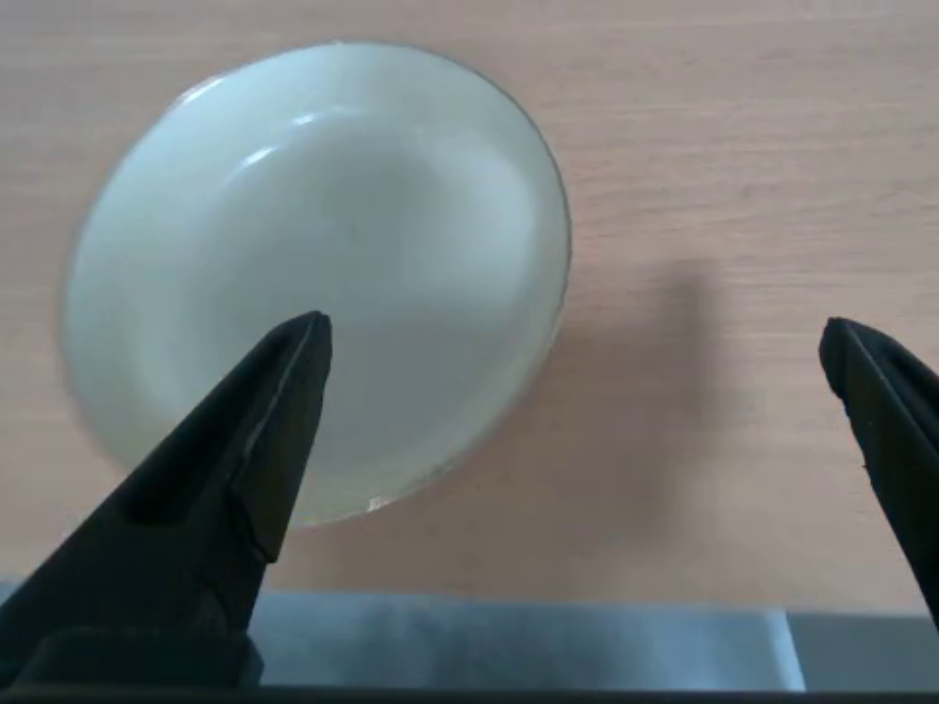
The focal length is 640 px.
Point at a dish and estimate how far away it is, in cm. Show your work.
Pixel: (319, 274)
Edges: (99, 195), (545, 355)
Span in the image = sqrt((545 - 99)**2 + (355 - 195)**2) = 474 px
Actual span ~ 12.8 cm
Distance from the camera = focal length * actual span / span in the image = 640 * 12.8 / 474 = 17.3 cm
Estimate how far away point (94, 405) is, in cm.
15.9
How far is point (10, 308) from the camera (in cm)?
19.0
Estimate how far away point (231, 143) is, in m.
0.19
